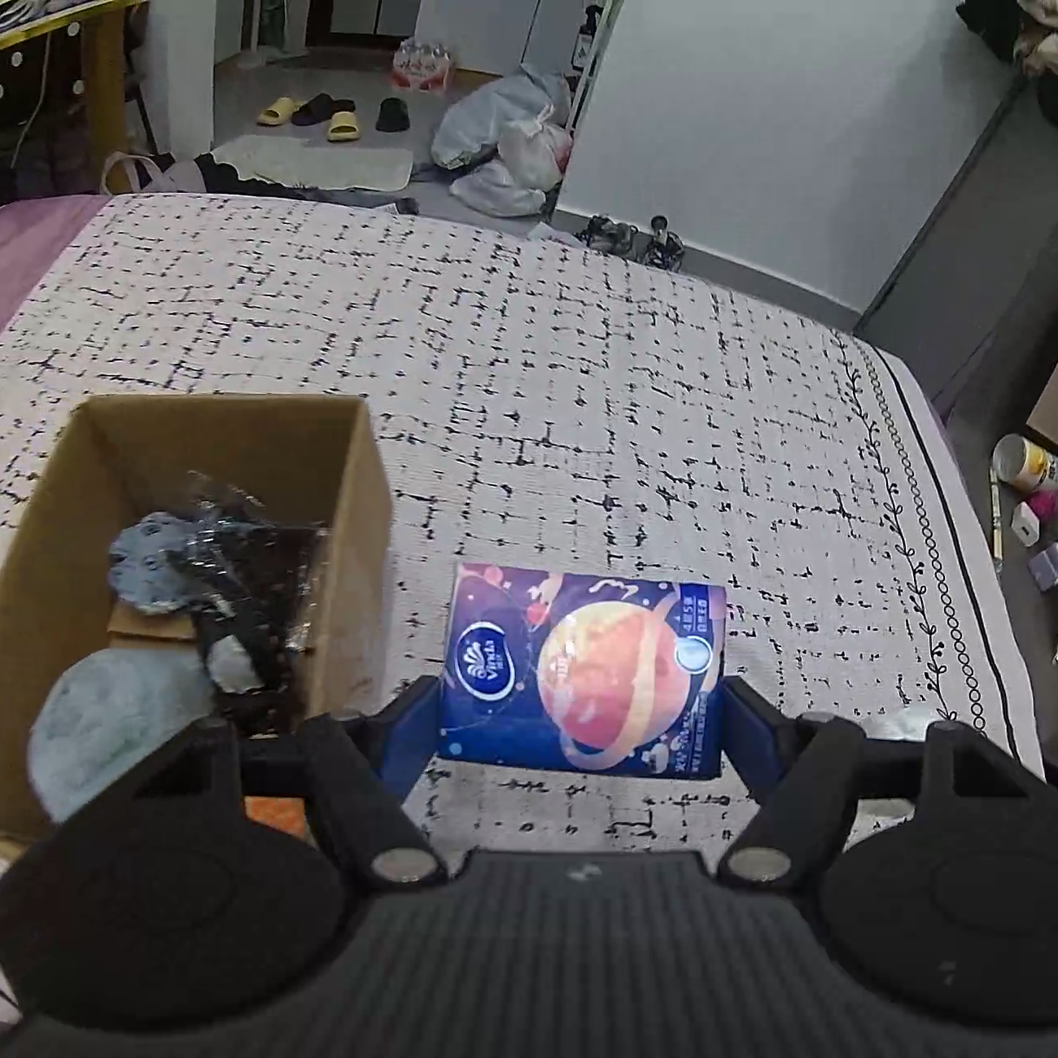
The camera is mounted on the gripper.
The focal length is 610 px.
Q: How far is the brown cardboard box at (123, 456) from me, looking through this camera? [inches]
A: Around 9.2 in.
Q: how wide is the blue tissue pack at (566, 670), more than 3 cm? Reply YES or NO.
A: YES.
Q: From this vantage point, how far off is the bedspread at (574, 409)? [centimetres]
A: I'd estimate 41.4 cm.
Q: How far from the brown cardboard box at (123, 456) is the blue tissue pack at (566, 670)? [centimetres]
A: Straight line: 25.2 cm.
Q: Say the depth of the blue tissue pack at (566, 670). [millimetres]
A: I'd say 141 mm.
